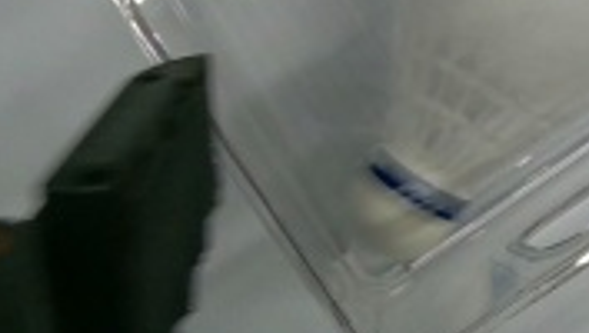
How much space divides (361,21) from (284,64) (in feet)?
0.08

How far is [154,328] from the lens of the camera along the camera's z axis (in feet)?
0.27

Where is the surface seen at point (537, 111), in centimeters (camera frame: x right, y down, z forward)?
(6.5, -1.5, 18.9)

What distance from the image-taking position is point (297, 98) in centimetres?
19.5

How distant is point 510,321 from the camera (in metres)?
0.19

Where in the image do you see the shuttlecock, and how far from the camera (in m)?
(474, 101), 0.190 m

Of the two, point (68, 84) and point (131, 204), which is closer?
point (131, 204)

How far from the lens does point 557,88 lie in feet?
0.62

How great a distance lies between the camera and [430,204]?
19.2 cm

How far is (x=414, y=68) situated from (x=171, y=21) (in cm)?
6.7

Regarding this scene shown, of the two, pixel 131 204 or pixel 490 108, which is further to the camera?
pixel 490 108

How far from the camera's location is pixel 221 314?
0.20 metres

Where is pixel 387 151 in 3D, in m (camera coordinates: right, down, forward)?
(0.025, -0.004, 0.193)

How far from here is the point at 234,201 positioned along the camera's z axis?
19.6cm

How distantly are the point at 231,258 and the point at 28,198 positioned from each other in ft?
0.19

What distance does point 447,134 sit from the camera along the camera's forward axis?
19.1 cm
